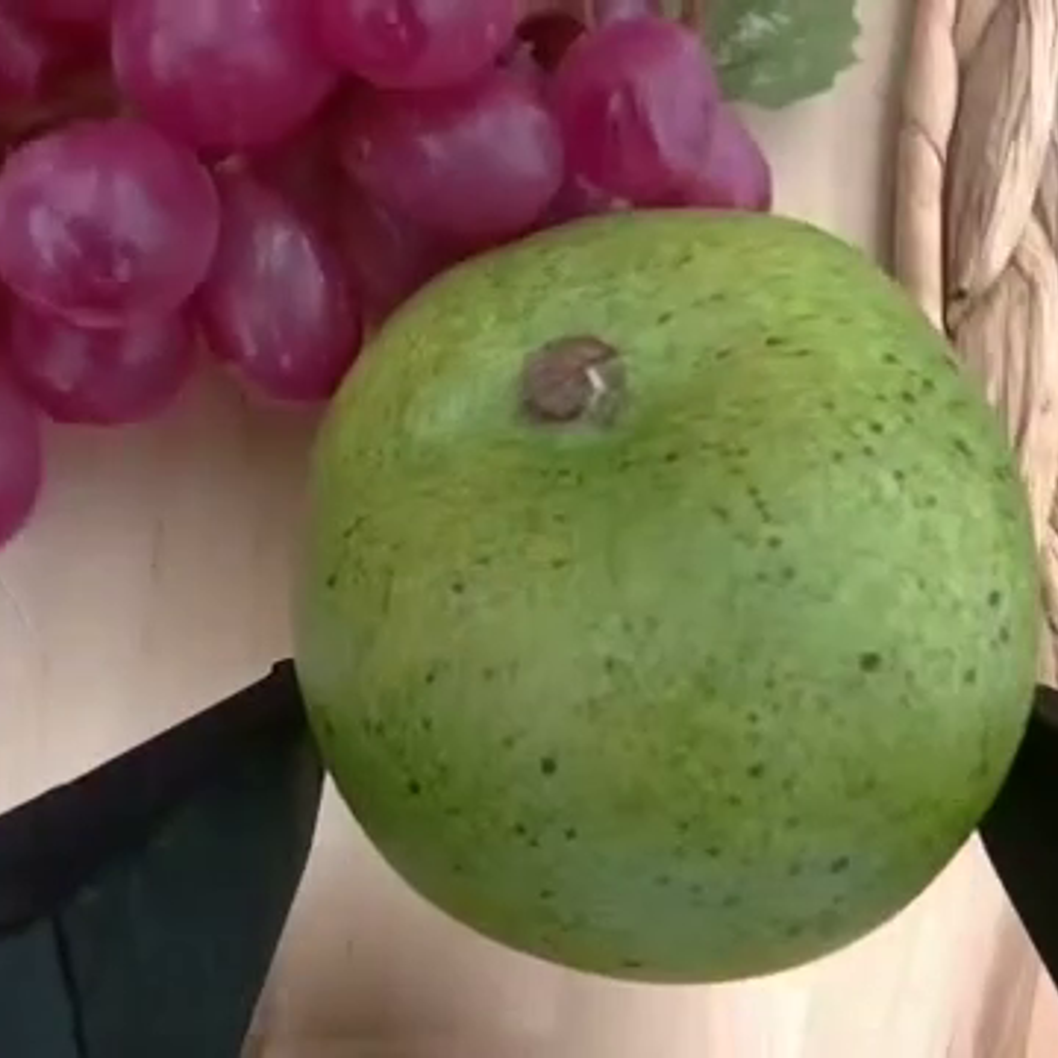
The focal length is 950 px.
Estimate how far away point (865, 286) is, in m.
0.081
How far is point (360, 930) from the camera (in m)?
0.141
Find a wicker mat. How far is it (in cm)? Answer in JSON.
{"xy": [1041, 324], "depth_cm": 13.9}
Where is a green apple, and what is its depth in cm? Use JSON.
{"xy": [665, 589], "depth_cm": 7.1}
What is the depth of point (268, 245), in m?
0.092
